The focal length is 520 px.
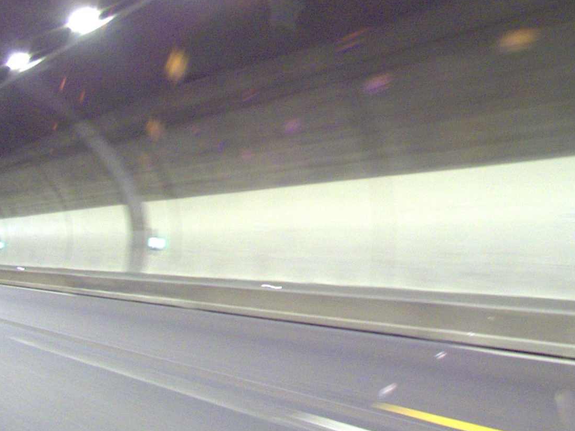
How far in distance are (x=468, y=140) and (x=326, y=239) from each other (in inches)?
206

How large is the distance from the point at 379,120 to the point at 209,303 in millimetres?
6322

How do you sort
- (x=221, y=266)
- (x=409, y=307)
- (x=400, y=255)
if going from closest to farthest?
(x=409, y=307), (x=400, y=255), (x=221, y=266)

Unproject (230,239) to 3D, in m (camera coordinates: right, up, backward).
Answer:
(-2.01, -0.82, -18.77)

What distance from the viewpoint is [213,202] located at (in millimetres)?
19335

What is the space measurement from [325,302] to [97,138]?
16333mm

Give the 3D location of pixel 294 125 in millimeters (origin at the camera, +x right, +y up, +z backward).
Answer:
(232, 2543, -15306)

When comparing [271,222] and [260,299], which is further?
[271,222]

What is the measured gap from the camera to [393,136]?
13497mm

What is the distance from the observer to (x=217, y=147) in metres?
17.9

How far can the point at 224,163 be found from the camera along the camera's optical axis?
18.2 m

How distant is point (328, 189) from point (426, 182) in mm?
3226

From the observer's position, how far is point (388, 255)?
14.1 m

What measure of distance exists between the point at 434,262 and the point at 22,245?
28.1 metres

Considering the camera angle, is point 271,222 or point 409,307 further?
point 271,222

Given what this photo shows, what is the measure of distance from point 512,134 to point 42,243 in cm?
2731

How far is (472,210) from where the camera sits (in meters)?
12.6

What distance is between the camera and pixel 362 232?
1477 cm

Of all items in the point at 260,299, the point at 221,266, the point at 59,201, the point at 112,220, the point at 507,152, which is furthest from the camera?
the point at 59,201

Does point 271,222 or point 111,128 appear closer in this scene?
point 271,222

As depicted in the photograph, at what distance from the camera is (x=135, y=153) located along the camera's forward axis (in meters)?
21.1

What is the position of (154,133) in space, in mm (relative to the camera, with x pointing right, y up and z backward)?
(-4865, 2921, -19415)

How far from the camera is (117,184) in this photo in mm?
23383
